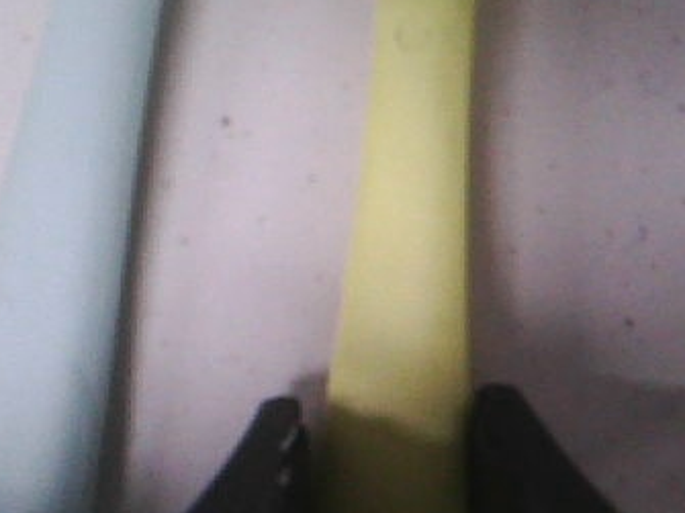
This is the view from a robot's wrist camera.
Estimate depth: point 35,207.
Approximately 4.8 in.
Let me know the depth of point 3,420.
Its depth is about 4.7 in.
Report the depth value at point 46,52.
Approximately 4.8 in.
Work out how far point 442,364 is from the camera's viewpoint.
I'd say 4.3 in.
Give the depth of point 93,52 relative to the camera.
It's roughly 4.8 in from the lens.
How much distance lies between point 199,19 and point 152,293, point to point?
Around 1.3 in.
